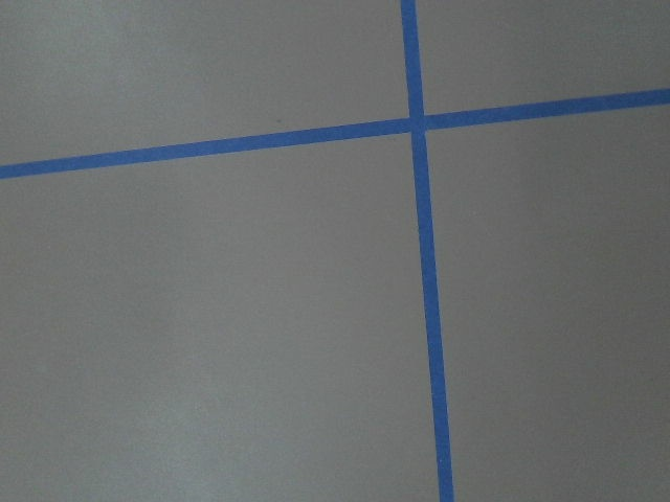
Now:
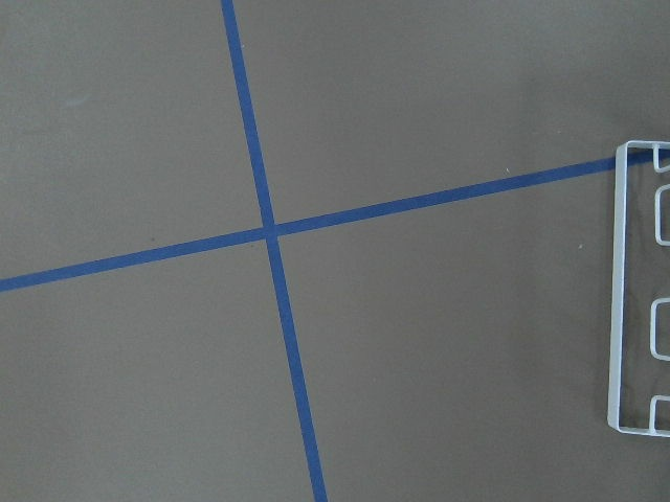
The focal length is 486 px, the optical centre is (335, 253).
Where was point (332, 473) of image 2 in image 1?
[458, 407]
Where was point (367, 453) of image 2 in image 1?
[502, 392]
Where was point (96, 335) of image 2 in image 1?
[209, 224]
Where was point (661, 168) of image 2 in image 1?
out of view
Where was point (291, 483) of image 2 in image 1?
[410, 412]
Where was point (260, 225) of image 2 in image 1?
[406, 115]
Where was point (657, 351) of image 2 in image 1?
out of view
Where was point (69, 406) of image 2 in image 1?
[175, 298]
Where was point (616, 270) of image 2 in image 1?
out of view
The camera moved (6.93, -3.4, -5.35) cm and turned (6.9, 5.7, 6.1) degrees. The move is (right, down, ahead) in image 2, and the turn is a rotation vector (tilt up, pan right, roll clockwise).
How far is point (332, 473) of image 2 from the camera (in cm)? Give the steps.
Match in image 1: (458, 407)
Lens distortion: small
Corrected for the turn = (458, 407) rotated by (-6.9, -5.7, -6.1) degrees = (431, 458)
Disparity in x = 431 - 332 = 99 px
Pixels from centre = 431 - 335 = 96 px
Depth = (focal length * move right - pixels from centre * move ahead) / disparity = (486 * 6.93 - 96 * (-5.35)) / 99 = (3367.98 - (-513.6)) / 99 = 3881.58 / 99 = 39.2 cm
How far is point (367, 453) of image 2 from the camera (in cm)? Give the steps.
Match in image 1: (502, 392)
Lens distortion: small
Corrected for the turn = (502, 392) rotated by (-6.9, -5.7, -6.1) degrees = (472, 436)
Disparity in x = 472 - 367 = 105 px
Pixels from centre = 472 - 335 = 137 px
Depth = (focal length * move right - pixels from centre * move ahead) / disparity = (486 * 6.93 - 137 * (-5.35)) / 105 = (3367.98 - (-732.95)) / 105 = 4100.93 / 105 = 39.1 cm
